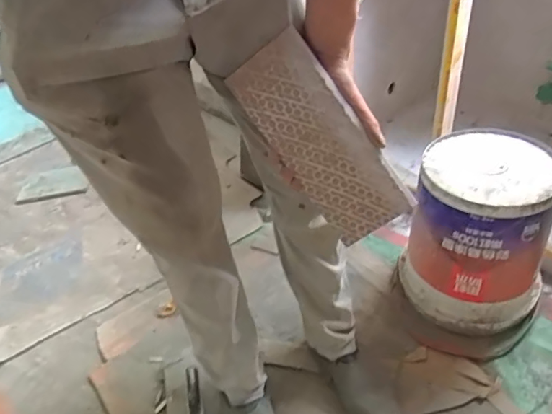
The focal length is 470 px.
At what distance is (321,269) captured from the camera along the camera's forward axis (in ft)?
3.033

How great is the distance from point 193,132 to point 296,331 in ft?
2.064

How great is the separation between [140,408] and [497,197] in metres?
0.850

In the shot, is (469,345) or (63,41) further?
(469,345)

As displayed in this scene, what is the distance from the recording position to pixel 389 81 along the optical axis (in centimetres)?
164.0

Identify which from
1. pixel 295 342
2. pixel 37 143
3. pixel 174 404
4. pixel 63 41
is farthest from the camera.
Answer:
pixel 37 143

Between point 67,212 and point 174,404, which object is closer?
point 174,404

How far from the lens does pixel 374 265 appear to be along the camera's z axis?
1.291 m

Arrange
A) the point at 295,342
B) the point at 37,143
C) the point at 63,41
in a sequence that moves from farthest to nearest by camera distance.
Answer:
the point at 37,143, the point at 295,342, the point at 63,41

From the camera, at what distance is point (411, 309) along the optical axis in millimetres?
1139

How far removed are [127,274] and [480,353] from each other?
926 millimetres

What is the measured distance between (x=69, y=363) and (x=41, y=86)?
801mm

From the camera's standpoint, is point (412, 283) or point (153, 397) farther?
point (412, 283)

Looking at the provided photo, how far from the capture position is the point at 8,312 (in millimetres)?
1248

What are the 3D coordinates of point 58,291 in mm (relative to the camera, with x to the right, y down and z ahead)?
(-596, 232, 1299)

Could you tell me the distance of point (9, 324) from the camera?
1209 millimetres

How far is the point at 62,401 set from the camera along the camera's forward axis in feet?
3.409

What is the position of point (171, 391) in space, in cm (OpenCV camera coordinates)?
(-22.7, 40.0, 103.1)

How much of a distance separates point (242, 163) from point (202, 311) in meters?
0.916

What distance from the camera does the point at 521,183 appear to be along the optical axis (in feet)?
3.033

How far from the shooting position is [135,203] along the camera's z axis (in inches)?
26.45

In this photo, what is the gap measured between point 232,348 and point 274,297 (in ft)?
1.210

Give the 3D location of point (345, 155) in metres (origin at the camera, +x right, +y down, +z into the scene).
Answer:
(0.100, -0.074, 0.682)
